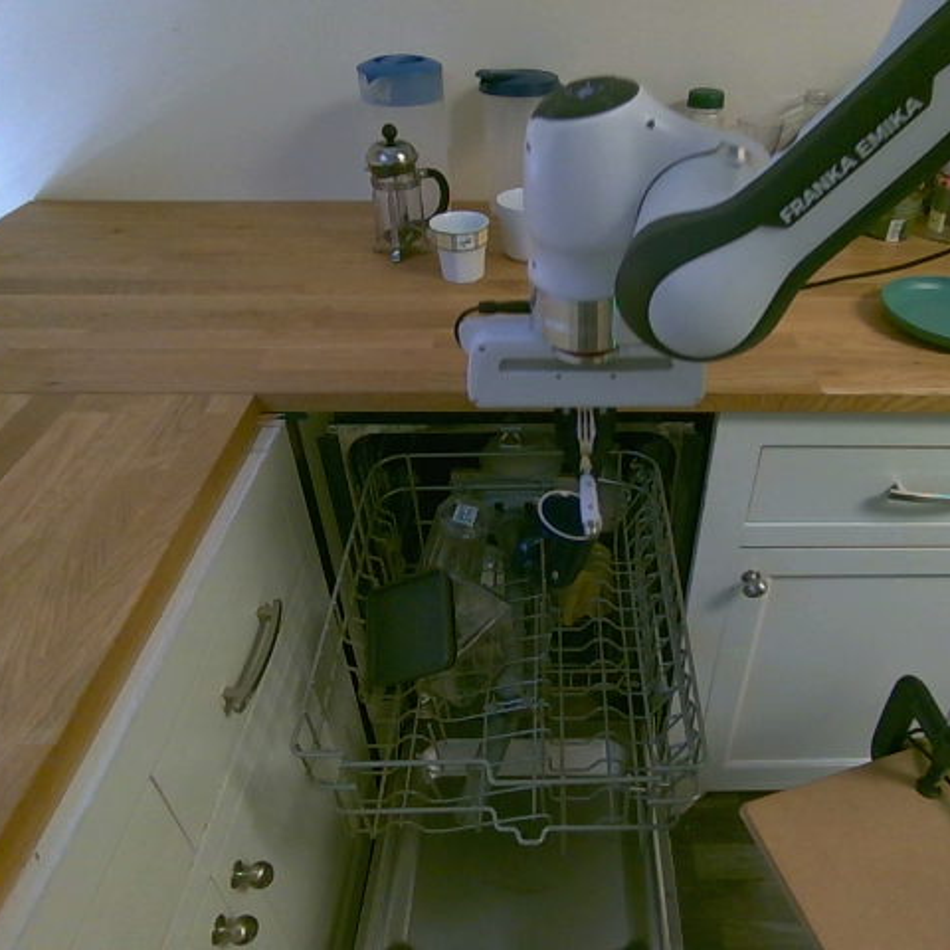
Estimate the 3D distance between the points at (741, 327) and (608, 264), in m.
0.130
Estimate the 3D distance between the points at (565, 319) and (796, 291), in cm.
18.2
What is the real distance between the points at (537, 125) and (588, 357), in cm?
17.8
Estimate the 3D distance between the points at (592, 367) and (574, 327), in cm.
6.7
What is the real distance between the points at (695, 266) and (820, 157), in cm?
8.3
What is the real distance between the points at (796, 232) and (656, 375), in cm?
22.7
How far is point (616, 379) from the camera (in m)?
0.651
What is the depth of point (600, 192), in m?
0.511
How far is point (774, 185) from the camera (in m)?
0.420
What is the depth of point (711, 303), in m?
0.454
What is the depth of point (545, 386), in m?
0.660
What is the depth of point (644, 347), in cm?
61.5
